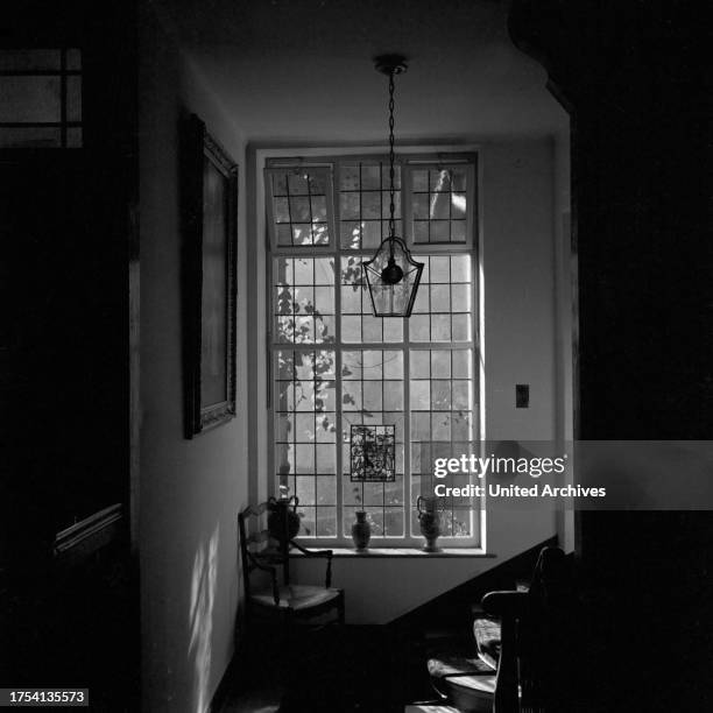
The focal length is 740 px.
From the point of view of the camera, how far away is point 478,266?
586 centimetres

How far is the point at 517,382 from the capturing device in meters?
5.65

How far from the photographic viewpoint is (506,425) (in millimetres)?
5637

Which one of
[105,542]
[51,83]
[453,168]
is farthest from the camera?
[453,168]

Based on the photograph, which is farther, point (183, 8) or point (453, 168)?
point (453, 168)

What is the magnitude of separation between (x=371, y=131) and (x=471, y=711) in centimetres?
388

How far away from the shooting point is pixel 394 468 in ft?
19.4

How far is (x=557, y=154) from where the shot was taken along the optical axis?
5496 millimetres

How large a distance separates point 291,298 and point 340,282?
42cm

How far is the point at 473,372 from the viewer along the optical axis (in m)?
5.88

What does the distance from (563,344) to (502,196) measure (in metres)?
1.22

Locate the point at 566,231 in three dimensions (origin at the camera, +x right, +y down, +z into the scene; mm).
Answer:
(1541, -918, 5410)

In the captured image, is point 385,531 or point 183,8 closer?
point 183,8

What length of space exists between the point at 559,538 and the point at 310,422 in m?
2.12

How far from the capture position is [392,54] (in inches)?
152

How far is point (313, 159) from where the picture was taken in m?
5.87

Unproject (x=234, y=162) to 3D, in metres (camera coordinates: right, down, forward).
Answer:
(-0.82, -1.31, 4.98)

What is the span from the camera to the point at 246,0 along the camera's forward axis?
3232 millimetres

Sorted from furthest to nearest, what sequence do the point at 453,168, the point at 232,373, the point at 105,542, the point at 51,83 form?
the point at 453,168 > the point at 232,373 > the point at 51,83 > the point at 105,542

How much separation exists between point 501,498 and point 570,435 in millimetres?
747

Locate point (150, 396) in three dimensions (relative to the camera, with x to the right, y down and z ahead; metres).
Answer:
(-0.88, 0.17, 3.17)

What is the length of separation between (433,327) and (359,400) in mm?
838

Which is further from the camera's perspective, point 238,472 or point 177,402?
point 238,472
